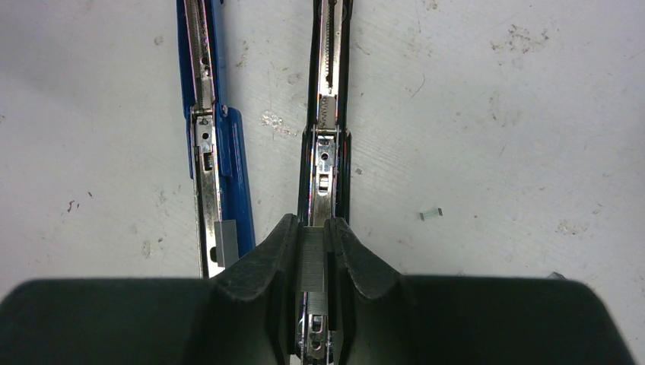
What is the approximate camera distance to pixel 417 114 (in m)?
0.22

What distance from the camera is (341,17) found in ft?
0.64

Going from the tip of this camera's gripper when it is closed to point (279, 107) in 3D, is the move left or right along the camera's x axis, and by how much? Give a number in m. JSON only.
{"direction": "left", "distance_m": 0.024}

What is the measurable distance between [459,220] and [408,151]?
0.182 ft

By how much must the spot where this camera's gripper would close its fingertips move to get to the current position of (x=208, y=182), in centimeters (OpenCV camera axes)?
(-6.3, -1.8, 4.6)

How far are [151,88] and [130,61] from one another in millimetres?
25

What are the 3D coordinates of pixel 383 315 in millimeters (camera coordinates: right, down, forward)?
(8, 17, 43)

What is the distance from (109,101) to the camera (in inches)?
9.04

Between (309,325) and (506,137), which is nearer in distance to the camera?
(309,325)

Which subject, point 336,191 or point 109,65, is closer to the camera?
point 336,191

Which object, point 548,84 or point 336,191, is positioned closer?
point 336,191

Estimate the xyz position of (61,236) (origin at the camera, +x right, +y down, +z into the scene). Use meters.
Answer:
(-0.180, 0.038, 0.227)

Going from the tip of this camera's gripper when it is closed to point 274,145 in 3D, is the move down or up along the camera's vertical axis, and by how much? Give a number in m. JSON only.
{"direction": "up", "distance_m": 0.043}

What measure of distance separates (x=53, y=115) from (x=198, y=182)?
0.429 ft

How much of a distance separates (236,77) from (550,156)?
21.5cm

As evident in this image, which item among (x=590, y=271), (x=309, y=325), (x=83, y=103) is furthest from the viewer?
(x=83, y=103)

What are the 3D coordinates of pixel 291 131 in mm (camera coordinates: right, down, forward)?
(-19, -34, 223)

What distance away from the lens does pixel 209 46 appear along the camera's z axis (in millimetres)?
202

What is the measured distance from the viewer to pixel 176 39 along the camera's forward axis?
9.01 inches

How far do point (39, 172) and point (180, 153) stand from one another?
0.10 m

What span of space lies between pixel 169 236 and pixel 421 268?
0.17 meters

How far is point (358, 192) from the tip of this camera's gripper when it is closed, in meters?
0.08

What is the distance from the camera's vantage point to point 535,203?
0.700 feet

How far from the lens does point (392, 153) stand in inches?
8.61

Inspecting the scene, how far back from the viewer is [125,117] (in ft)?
0.75

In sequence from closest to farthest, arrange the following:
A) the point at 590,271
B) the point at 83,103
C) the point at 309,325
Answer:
the point at 309,325, the point at 590,271, the point at 83,103

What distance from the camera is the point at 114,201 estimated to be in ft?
0.74
